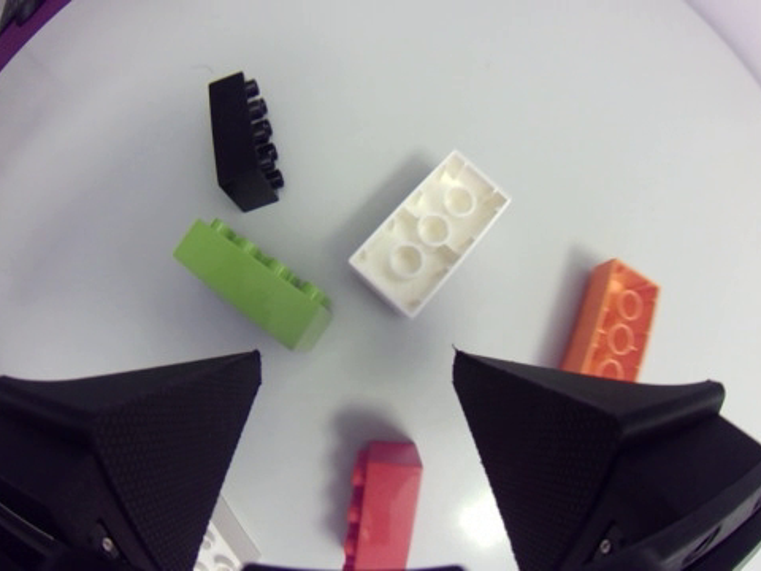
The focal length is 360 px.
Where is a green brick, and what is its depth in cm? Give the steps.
Location: (275, 298)
Endpoints: (237, 307), (271, 259)
Apparent size = √((271 − 237)² + (307 − 259)²) = 59 px
True size ≈ 2.1 cm
Depth = focal length × true size ÷ apparent size = 360 × 2.1 ÷ 59 = 12.8 cm
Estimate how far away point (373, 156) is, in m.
0.17
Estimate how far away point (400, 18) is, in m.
0.20
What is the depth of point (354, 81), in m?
0.18
